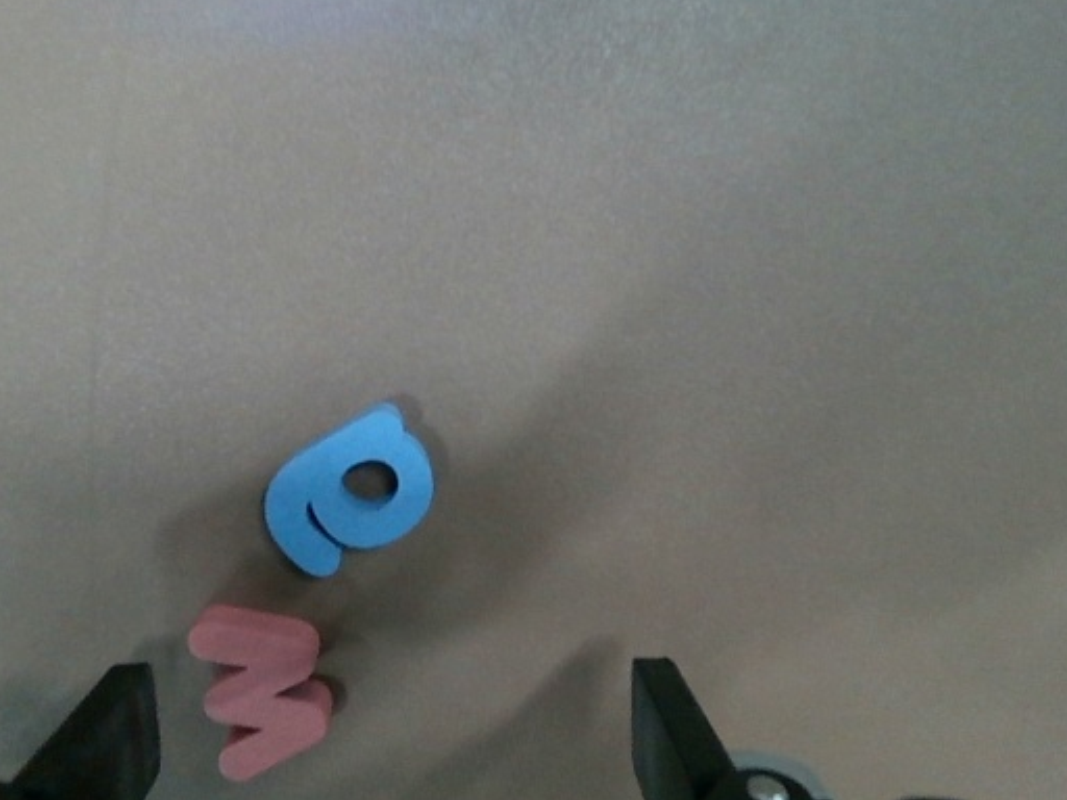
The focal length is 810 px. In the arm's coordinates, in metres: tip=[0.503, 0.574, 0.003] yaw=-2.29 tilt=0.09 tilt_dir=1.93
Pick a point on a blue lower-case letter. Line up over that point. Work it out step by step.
Blue lower-case letter: at (351, 492)
Going straight down, the gripper lands at: (396, 663)
Gap right in the image ≈ -0.007 m
Gap up in the image ≈ 0.039 m
Image right, in the arm's axes = (cos(yaw), sin(yaw)) = (cos(-2.29), sin(-2.29)) = (-0.659, -0.752)
Image up, in the arm's axes = (-sin(yaw), cos(yaw)) = (0.752, -0.659)
Move = gap right * image right + gap up * image up = -0.007 * (-0.659, -0.752) + 0.039 * (0.752, -0.659) = (0.034, -0.020) m
New position = tip + move = (0.503, 0.574) + (0.034, -0.020) = (0.537, 0.554) m
Distance to move = sqrt(0.034^2 + (-0.020)^2) = 0.039 m
Already lined up (within 0.02 m)? 0.039 >= 0.02, so no
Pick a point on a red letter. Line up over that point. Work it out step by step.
Red letter: at (263, 686)
Going straight down, the gripper lands at: (396, 663)
Gap right in the image ≈ -0.025 m
Gap up in the image ≈ 0.000 m
Image right, in the arm's axes = (cos(yaw), sin(yaw)) = (cos(-2.29), sin(-2.29)) = (-0.659, -0.752)
Image up, in the arm's axes = (-sin(yaw), cos(yaw)) = (0.752, -0.659)
Move = gap right * image right + gap up * image up = -0.025 * (-0.659, -0.752) + 0.000 * (0.752, -0.659) = (0.016, 0.019) m
New position = tip + move = (0.503, 0.574) + (0.016, 0.019) = (0.519, 0.593) m
Distance to move = sqrt(0.016^2 + 0.019^2) = 0.025 m
Already lined up (within 0.02 m)? 0.025 >= 0.02, so no
